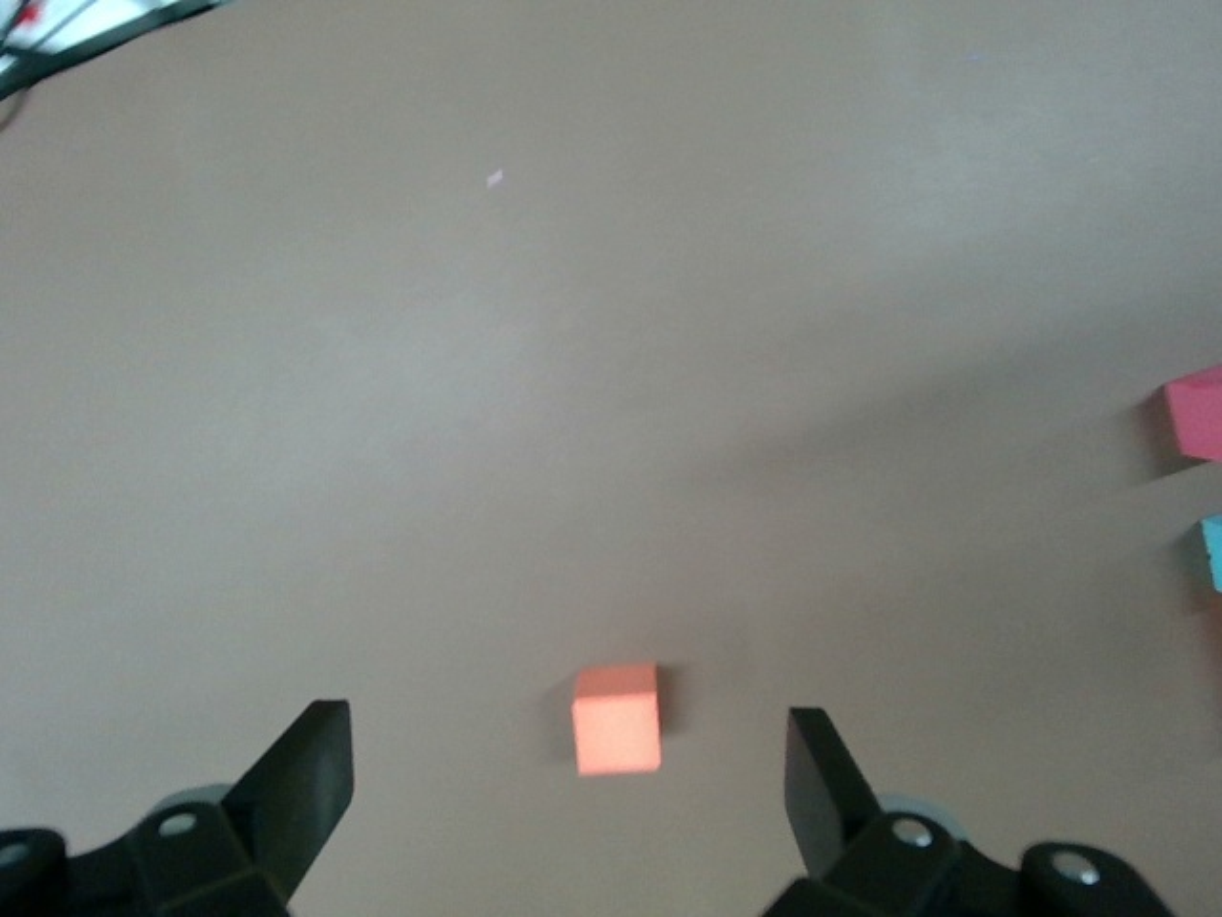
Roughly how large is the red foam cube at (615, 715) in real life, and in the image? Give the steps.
Actual span ~ 7.9 cm
Edge pixels: (612, 668), (619, 772)
Span in the image = sqrt((619 - 612)**2 + (772 - 668)**2) = 104 px
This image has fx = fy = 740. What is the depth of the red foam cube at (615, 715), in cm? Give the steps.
Distance from the camera = focal length * actual span / span in the image = 740 * 7.9 / 104 = 56.2 cm
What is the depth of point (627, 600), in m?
0.603
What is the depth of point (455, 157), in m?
0.553
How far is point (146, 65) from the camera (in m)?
0.549
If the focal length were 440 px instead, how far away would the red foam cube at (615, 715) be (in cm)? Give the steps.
Distance from the camera = focal length * actual span / span in the image = 440 * 7.9 / 104 = 33.4 cm
